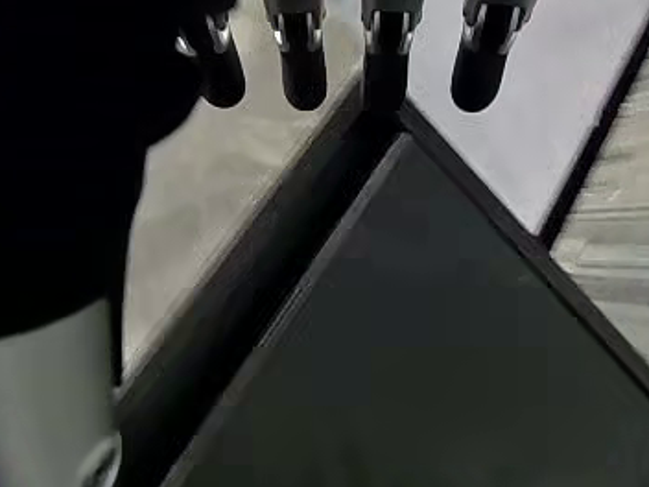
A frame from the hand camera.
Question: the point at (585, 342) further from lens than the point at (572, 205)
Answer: no

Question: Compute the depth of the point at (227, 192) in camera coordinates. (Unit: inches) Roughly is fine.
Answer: 11

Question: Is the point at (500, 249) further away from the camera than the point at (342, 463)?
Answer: yes

